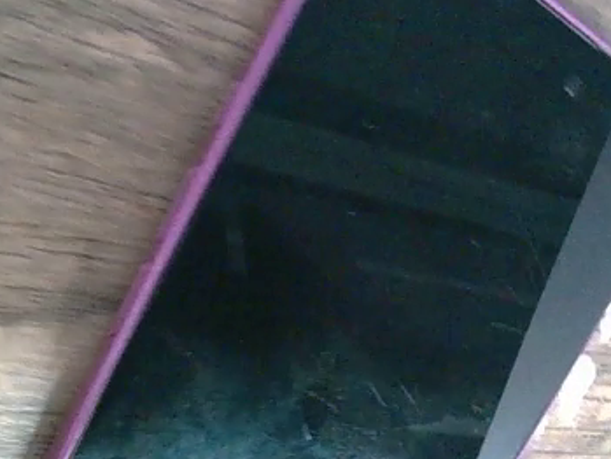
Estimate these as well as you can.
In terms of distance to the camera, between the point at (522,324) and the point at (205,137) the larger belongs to the point at (522,324).
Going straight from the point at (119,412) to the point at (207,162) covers 37 mm.
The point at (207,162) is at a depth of 92 mm.
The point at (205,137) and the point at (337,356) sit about 38 mm from each other.
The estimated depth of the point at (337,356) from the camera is 104 mm.
